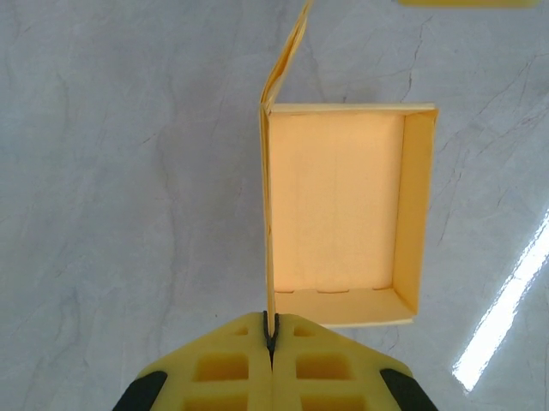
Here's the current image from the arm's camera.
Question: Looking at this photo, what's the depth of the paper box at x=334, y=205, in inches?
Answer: Approximately 10.0 in.

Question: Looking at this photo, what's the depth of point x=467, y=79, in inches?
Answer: Approximately 10.5 in.

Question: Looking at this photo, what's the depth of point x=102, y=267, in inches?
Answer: Approximately 14.4 in.

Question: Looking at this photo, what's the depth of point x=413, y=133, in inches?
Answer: Approximately 9.2 in.

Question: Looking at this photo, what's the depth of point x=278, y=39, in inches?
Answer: Approximately 12.0 in.

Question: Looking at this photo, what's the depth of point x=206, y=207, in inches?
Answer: Approximately 13.0 in.

